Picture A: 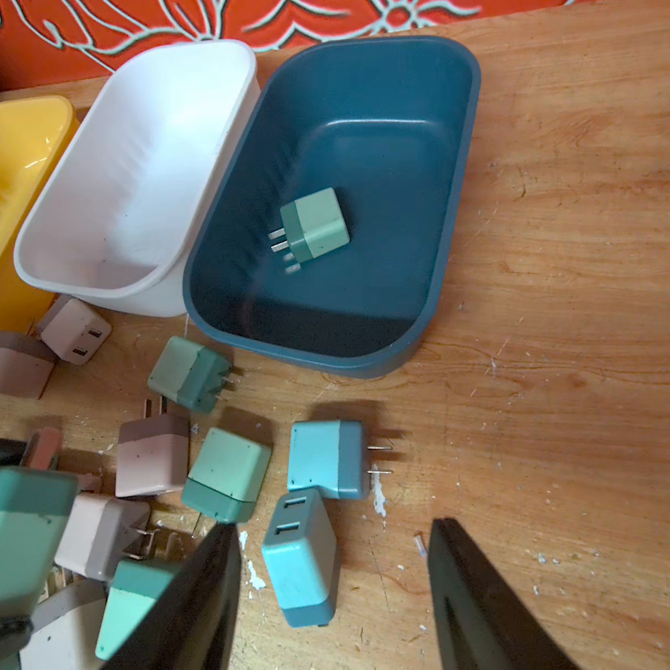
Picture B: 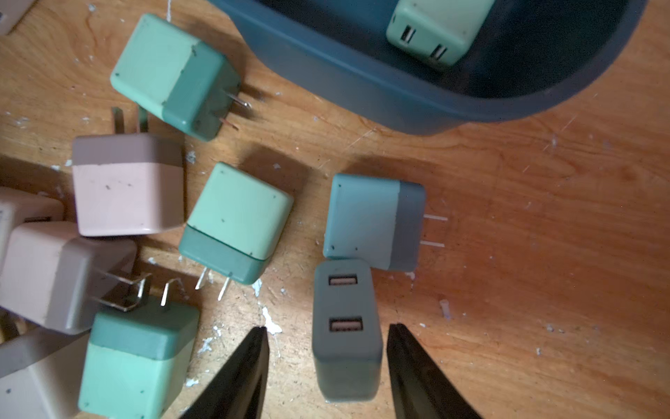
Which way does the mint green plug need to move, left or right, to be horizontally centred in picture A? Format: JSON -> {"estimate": "right"}
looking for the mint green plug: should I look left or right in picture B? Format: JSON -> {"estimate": "left"}
